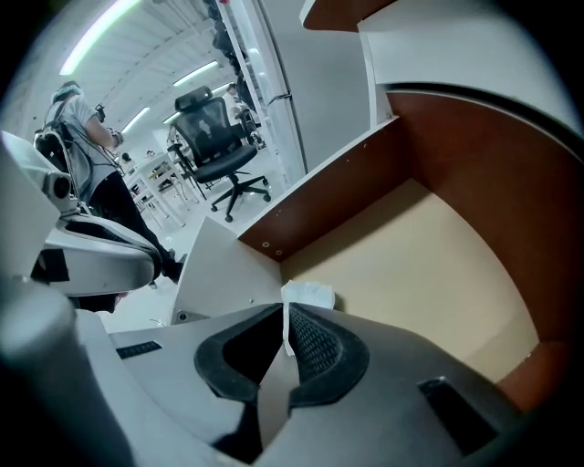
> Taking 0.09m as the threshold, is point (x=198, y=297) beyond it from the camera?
Yes.
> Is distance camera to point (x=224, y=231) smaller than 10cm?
No.
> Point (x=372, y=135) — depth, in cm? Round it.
12cm.
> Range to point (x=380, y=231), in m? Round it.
0.16m.
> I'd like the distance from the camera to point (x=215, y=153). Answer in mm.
1111mm.
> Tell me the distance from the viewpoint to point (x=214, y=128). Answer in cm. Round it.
99cm.
